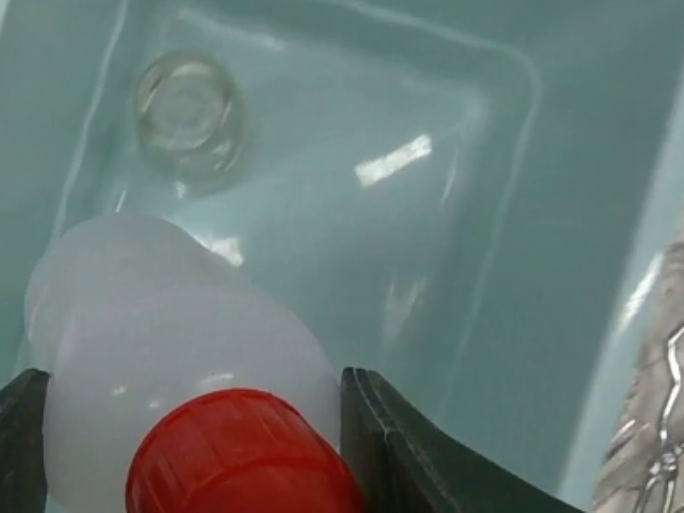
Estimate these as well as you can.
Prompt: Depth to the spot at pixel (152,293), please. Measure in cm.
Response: 14.0 cm

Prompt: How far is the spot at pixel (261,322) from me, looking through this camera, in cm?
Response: 13.4 cm

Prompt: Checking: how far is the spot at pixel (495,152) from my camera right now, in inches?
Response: 14.0 in

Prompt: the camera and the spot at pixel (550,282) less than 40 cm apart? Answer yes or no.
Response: yes

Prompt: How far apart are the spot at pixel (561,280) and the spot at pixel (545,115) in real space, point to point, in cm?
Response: 8.7 cm

